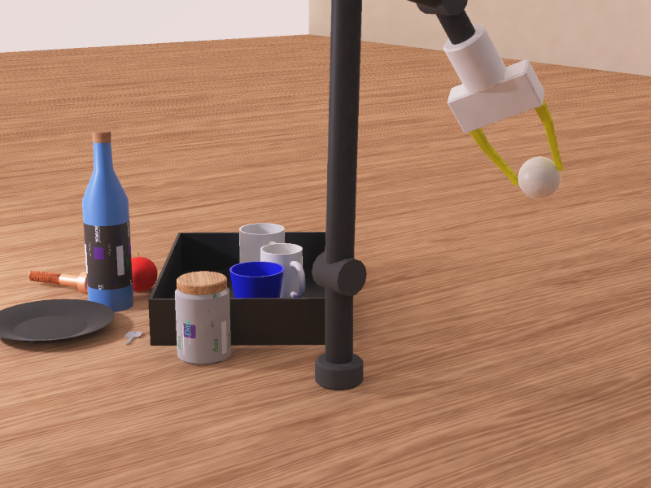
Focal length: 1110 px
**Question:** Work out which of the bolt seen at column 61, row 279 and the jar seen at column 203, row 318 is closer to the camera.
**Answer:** the jar

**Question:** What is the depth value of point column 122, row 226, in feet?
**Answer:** 6.0 feet

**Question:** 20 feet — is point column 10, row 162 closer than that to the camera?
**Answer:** yes

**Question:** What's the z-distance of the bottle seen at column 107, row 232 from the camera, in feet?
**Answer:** 6.0 feet

